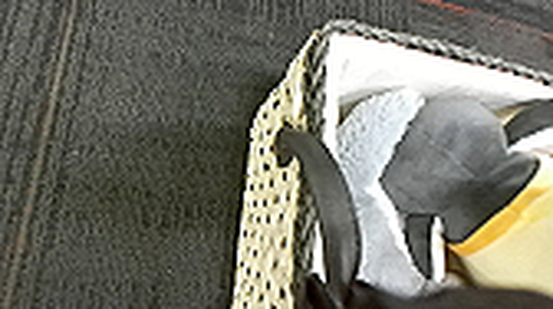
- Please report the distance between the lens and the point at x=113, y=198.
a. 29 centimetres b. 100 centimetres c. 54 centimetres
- a.
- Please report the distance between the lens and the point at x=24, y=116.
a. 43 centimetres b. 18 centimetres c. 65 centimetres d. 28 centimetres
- d.
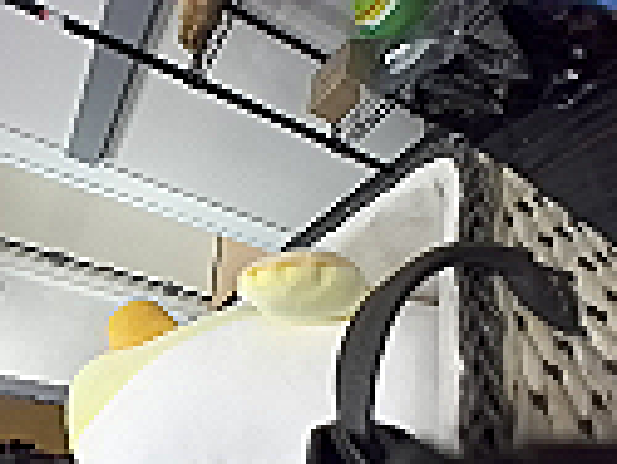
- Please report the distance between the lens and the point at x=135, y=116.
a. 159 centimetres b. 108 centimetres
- a.
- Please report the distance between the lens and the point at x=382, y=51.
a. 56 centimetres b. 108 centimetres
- b.
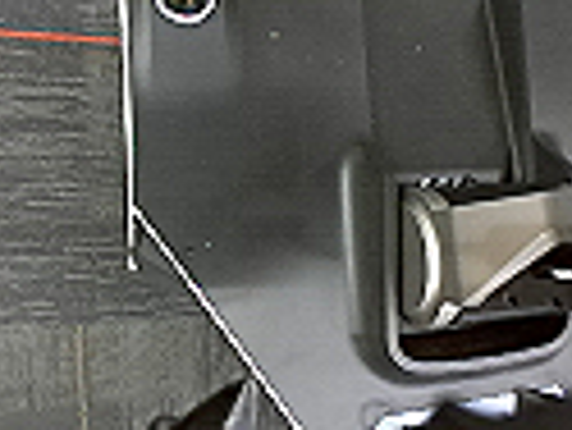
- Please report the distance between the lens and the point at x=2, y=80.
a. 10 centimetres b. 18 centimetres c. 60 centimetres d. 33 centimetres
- c.
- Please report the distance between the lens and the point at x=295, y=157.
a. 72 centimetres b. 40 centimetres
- b.
